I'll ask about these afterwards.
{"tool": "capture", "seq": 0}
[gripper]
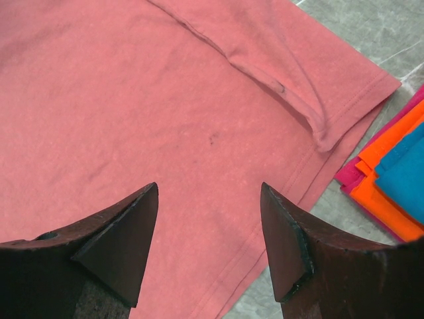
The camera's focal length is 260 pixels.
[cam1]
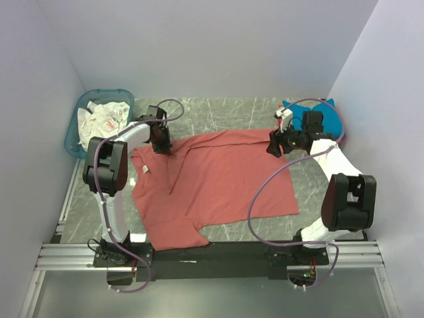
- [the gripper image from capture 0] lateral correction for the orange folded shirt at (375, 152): Right by 0.140 m.
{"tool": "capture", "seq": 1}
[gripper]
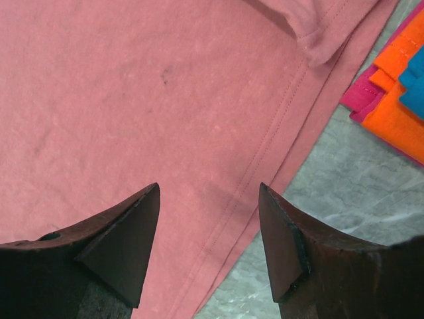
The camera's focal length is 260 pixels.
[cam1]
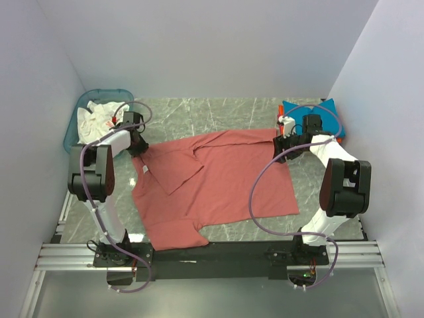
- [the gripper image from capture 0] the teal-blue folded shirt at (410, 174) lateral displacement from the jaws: Right by 0.142 m.
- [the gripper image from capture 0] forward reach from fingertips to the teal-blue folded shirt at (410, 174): 0.028 m.
